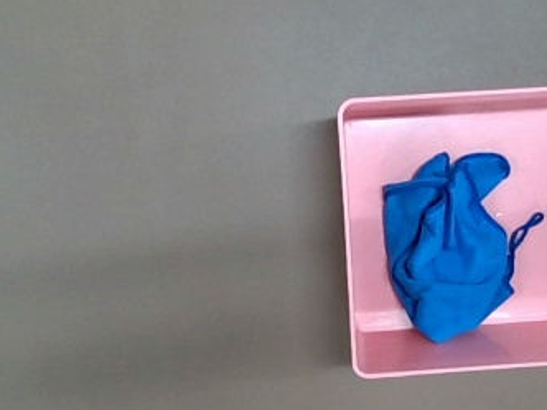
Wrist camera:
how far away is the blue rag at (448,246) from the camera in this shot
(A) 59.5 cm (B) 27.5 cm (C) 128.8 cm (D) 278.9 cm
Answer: (A)
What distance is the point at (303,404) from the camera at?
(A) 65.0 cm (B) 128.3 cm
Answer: (A)
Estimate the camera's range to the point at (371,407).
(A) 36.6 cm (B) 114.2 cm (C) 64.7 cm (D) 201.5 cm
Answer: (C)
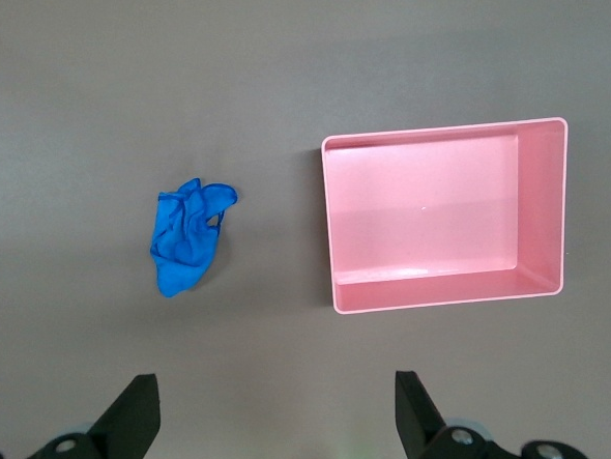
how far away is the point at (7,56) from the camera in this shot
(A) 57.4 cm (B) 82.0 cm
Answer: (A)
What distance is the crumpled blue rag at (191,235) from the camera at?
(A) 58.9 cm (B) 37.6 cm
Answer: (A)
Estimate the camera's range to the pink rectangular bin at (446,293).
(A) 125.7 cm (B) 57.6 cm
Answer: (B)
